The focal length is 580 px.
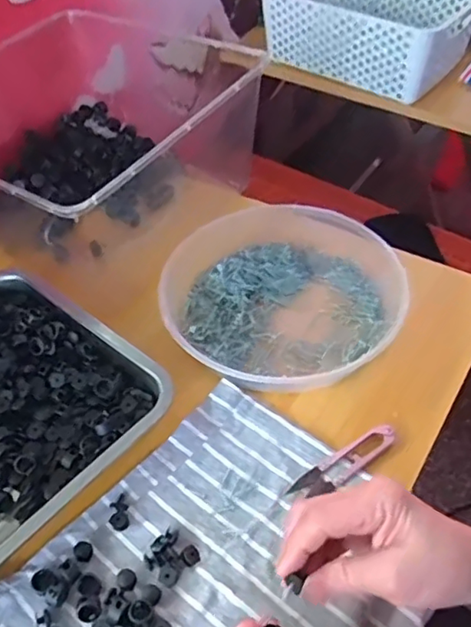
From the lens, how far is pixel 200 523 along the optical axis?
42.9cm

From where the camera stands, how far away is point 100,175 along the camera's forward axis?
0.716m

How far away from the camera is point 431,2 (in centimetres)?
96.1

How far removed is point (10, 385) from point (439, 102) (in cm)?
72.5

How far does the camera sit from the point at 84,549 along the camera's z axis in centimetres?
41.5

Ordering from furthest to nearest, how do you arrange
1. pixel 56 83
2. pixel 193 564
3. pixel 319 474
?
pixel 56 83
pixel 319 474
pixel 193 564

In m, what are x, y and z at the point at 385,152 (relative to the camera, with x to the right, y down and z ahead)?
(0.365, -0.387, 1.454)

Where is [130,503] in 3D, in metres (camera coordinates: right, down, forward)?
(-0.083, 0.151, 0.442)

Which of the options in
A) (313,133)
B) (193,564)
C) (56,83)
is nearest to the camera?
(193,564)

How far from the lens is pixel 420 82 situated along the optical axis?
33.67 inches

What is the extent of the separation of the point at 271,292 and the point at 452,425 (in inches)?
26.40

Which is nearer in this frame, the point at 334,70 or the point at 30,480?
the point at 30,480

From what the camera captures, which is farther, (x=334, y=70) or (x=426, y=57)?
(x=334, y=70)

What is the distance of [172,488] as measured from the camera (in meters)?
0.449

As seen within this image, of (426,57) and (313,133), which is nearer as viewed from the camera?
(426,57)

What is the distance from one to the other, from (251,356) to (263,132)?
1.232m

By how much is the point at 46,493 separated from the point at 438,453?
0.826 metres

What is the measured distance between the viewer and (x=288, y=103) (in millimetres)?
1502

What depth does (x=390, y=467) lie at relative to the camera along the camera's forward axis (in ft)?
1.499

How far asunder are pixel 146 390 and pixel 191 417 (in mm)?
47

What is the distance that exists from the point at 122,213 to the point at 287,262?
19.9 centimetres

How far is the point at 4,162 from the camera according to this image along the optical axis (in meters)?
0.773

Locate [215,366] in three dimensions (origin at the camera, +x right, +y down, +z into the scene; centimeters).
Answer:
(-1.7, 4.6, 48.3)
